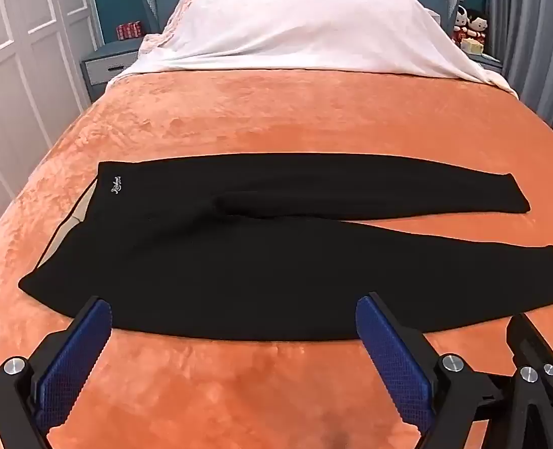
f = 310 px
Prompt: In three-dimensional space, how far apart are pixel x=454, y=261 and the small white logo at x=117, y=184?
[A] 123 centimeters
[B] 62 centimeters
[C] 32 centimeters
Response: B

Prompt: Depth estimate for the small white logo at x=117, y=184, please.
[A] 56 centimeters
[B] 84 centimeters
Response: A

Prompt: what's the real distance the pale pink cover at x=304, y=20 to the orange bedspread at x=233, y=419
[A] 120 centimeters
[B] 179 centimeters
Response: A

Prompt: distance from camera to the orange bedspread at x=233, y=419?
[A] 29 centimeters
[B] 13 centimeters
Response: A

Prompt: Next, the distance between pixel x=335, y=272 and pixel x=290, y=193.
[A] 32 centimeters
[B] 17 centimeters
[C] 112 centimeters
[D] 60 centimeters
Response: B

